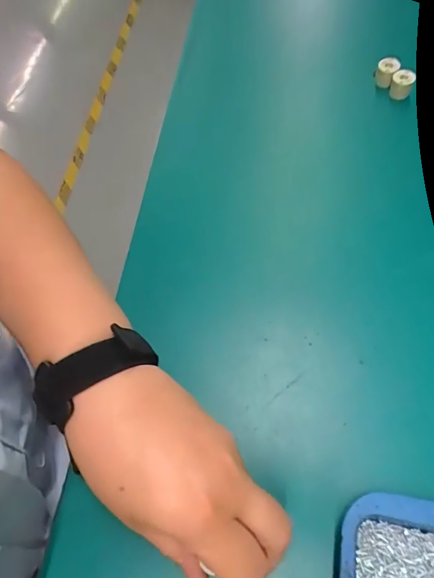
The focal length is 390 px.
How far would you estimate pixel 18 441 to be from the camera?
21.6 centimetres

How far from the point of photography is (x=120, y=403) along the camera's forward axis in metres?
0.195

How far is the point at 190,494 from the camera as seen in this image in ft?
0.582

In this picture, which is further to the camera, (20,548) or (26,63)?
(26,63)

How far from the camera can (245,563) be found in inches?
7.14

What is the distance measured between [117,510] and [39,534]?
103mm

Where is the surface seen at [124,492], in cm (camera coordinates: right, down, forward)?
(-4.4, 9.6, 18.2)

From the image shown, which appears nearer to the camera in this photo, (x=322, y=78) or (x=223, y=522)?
(x=223, y=522)

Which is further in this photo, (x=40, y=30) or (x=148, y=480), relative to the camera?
(x=40, y=30)

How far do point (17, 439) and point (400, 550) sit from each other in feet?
0.730

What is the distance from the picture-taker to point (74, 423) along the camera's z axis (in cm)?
19.7

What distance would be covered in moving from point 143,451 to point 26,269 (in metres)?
0.147

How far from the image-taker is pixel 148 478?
18.0cm

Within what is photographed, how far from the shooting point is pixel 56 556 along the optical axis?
24.9cm

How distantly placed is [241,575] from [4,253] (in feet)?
0.760

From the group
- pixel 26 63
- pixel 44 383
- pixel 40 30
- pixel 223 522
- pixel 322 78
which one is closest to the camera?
pixel 223 522

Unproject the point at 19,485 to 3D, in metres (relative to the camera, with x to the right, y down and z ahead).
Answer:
(-0.107, 0.107, 0.209)

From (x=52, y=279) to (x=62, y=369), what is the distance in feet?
0.250

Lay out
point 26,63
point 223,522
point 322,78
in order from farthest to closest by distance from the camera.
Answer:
point 26,63 → point 322,78 → point 223,522

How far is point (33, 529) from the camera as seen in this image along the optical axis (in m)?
0.241

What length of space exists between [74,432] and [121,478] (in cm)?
3.4

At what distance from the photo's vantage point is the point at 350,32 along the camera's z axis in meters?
0.946

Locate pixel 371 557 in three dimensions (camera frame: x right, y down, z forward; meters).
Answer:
(0.087, 0.150, 0.216)
